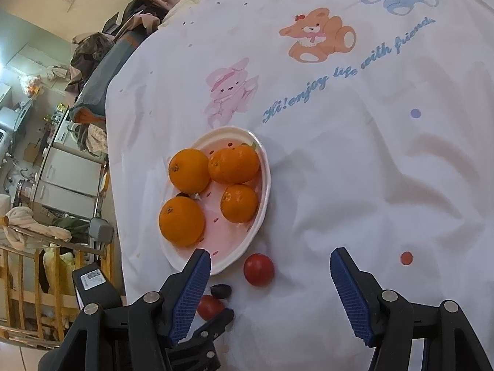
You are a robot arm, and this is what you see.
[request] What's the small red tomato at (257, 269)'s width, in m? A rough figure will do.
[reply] About 0.03 m
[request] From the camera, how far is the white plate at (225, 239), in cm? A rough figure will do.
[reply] About 26 cm
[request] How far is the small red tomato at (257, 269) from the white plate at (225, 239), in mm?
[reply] About 72 mm
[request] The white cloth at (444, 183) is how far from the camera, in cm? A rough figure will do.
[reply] About 14 cm
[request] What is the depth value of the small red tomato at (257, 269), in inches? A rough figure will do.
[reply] About 8 in
